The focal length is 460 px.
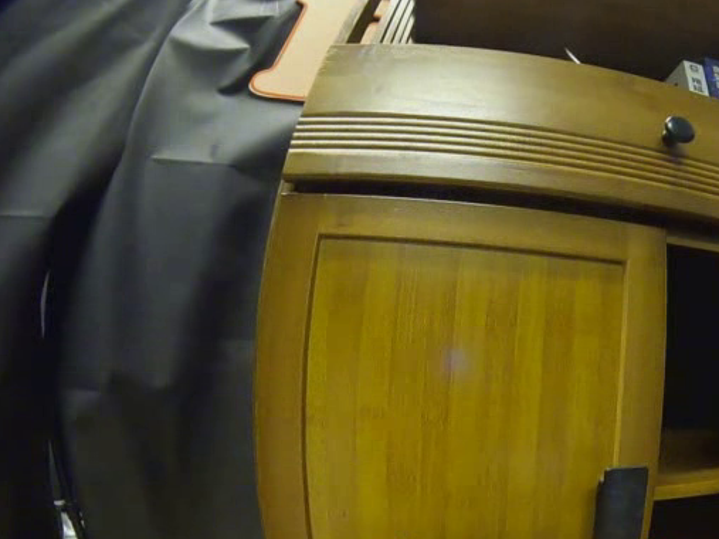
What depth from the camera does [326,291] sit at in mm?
295

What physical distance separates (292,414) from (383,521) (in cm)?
9.8

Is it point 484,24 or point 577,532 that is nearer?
point 577,532

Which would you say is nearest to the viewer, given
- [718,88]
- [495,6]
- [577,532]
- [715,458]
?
[577,532]

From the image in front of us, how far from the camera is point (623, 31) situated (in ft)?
1.95

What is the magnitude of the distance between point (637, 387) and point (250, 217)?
60.2 centimetres

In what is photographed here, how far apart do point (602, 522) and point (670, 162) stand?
30.1cm

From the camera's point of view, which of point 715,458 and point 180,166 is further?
point 180,166

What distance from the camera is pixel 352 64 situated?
1.128 feet

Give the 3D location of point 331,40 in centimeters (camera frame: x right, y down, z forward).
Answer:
(-10.0, -49.6, 77.8)

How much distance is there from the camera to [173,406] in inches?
24.04

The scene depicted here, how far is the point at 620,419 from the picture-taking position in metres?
0.24

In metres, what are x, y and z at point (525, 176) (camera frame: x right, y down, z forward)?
(0.108, -0.075, 0.290)

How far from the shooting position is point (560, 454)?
0.810 feet

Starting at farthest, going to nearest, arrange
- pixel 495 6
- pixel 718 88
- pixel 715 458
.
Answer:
pixel 495 6 > pixel 718 88 > pixel 715 458

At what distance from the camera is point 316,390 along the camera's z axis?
0.28 metres

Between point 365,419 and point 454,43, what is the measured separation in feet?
2.51

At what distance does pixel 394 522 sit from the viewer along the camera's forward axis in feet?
0.83

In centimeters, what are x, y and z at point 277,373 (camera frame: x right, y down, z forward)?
(-5.6, 7.2, 28.3)

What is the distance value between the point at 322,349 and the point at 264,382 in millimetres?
45

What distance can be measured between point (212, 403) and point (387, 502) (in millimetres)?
457

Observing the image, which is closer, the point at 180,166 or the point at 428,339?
the point at 428,339

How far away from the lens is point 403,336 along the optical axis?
28.2cm
